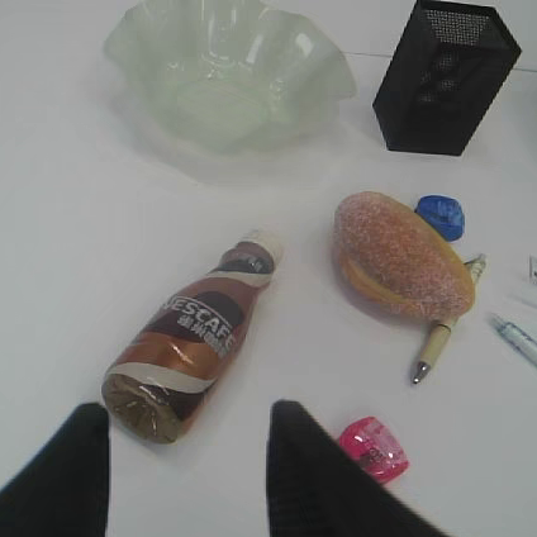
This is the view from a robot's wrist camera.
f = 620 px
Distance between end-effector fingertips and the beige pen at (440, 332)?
0.364 m in a straight line.

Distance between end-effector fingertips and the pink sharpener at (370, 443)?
0.280 m in a straight line.

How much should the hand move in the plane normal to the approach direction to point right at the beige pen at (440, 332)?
Go 0.179 m right and 0.116 m down.

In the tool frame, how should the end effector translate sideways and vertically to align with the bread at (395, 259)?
Shift 0.142 m right and 0.062 m down.

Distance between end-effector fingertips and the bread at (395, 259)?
0.334 m in a straight line.

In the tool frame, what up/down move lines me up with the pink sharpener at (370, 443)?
Move the gripper 0.149 m down.

